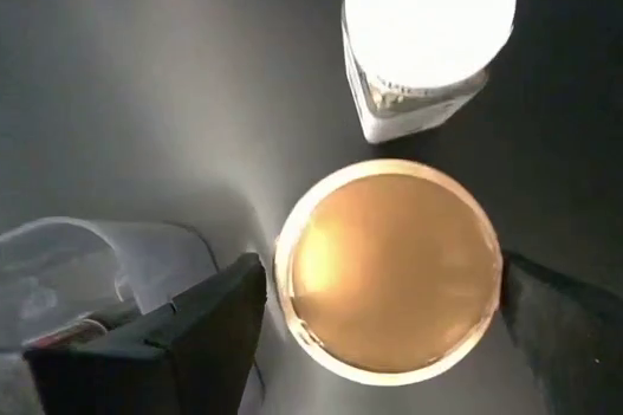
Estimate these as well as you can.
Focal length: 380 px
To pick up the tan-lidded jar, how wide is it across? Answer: 6.0 cm
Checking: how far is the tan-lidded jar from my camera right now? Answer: 9.8 cm
